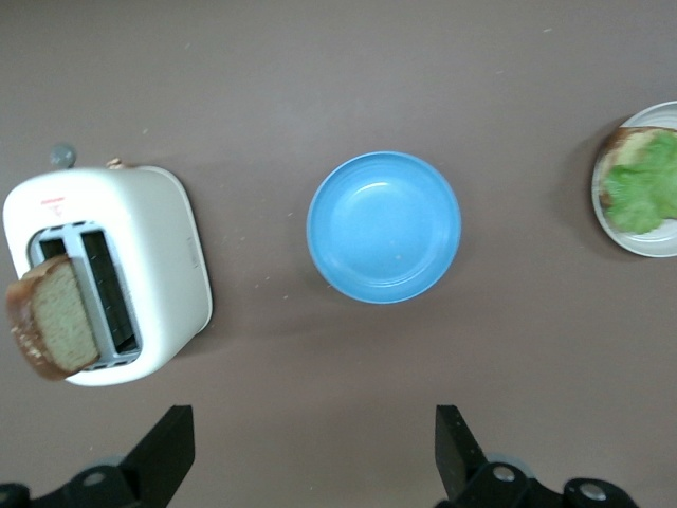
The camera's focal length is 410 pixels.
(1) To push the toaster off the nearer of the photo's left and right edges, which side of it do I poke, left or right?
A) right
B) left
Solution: A) right
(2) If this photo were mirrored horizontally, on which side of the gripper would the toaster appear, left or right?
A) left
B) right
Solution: B) right
